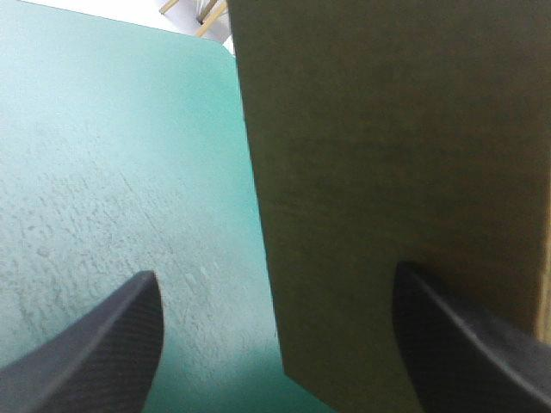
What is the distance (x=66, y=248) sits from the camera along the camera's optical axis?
35.6cm

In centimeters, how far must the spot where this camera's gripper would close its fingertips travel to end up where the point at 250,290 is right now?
34.7

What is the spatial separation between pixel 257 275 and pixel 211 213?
0.296 feet

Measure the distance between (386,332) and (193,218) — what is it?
14.27 inches

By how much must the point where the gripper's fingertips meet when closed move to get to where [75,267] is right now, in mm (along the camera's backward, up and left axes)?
(-229, -35, 162)

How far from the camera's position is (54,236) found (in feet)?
1.168

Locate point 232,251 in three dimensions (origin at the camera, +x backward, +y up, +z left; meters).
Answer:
(-0.479, -0.075, 0.045)

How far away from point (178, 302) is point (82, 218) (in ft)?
0.375

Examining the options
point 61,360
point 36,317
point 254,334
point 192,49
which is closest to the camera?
point 61,360

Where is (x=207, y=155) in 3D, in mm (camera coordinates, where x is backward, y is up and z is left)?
(-572, 40, 87)

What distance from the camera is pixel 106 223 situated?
1.302 feet

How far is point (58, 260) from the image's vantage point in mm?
344

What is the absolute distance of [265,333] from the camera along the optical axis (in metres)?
0.432

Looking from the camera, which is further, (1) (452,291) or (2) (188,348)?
(2) (188,348)

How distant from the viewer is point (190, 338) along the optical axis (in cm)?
37.3

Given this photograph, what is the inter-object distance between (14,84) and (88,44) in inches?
6.25

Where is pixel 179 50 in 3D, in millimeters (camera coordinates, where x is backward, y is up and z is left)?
(-738, 234, 160)

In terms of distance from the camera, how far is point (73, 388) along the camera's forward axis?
0.232 ft

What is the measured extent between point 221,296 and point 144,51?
16.33 inches

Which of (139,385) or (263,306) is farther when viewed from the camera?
(263,306)

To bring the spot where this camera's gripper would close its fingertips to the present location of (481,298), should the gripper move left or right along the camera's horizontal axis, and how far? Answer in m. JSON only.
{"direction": "right", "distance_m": 0.050}

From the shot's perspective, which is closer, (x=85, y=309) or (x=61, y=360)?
(x=61, y=360)

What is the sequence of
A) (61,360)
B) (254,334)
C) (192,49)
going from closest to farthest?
(61,360)
(254,334)
(192,49)

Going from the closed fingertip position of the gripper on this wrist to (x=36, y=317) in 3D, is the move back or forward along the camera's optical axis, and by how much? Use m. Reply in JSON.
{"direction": "forward", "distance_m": 0.186}

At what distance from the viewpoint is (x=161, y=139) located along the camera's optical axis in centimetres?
53.1

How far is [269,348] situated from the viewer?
16.61 inches

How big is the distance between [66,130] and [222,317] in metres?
0.249
